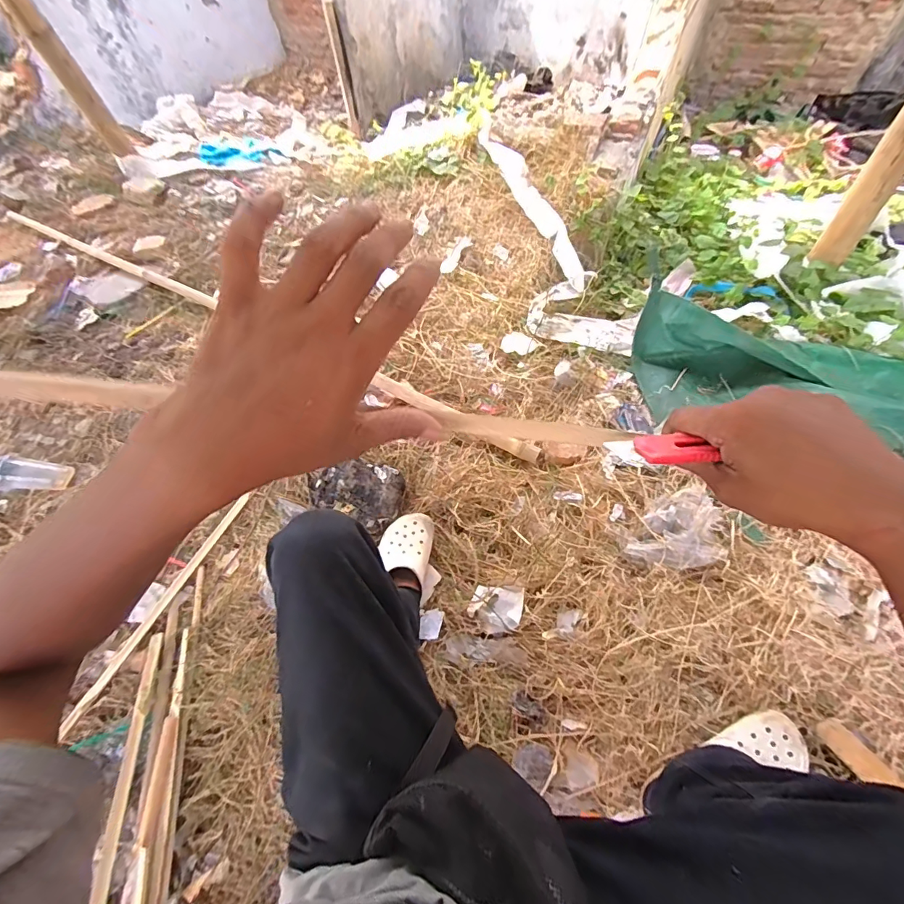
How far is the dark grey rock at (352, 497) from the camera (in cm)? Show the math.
Edge pixels: (312, 472), (398, 516)
Physical span ≈ 21.3 cm
Apparent span = √((398 - 312)² + (516 - 472)²) = 97 px
Focal length ≈ 440 px
Distance from the camera = focal length × physical span / apparent span = 440 × 21.3 / 97 = 96.6 cm
